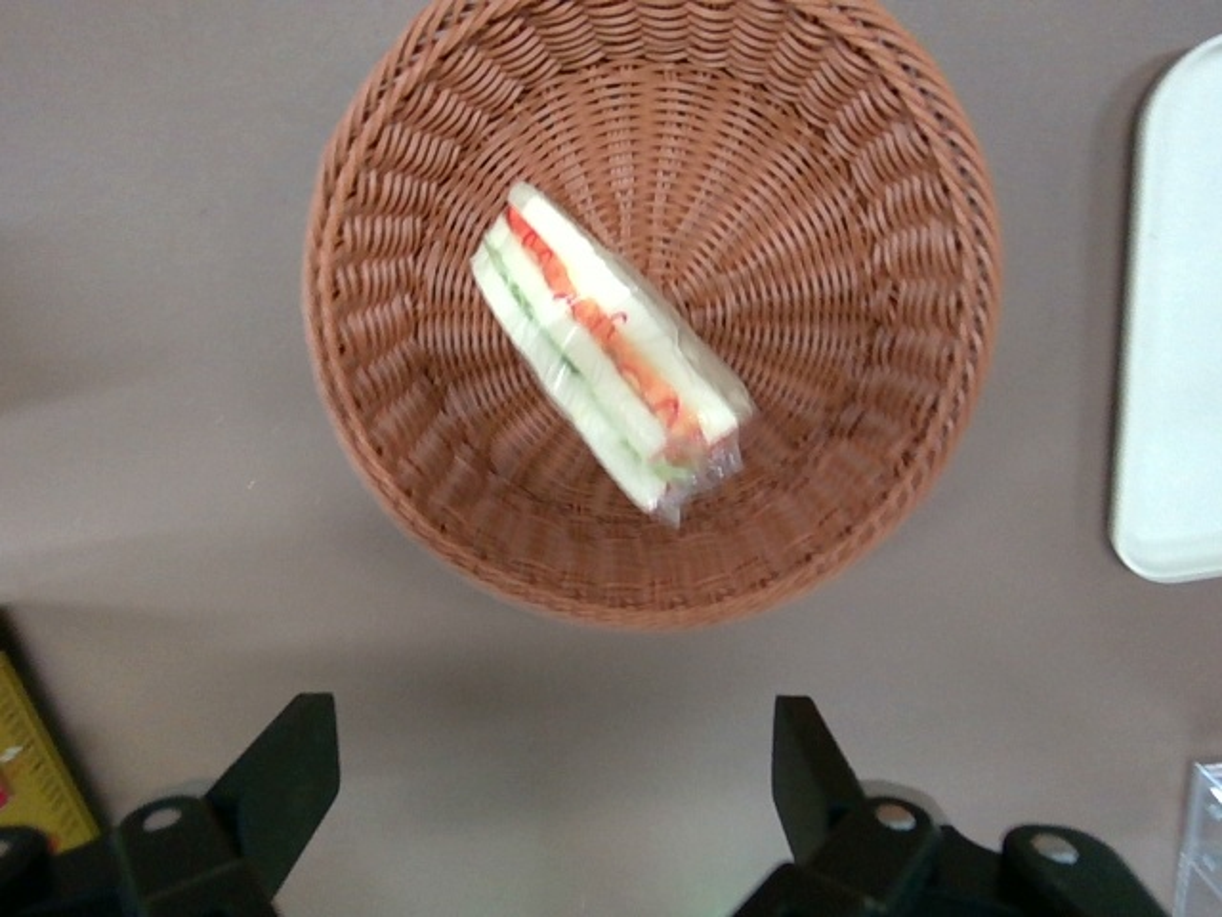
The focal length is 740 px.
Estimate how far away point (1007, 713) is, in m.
0.448
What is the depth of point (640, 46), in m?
0.309
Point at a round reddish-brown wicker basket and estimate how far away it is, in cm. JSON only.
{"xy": [860, 287], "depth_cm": 34.7}
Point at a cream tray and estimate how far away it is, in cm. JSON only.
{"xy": [1175, 325], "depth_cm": 36.3}
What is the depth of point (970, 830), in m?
0.482
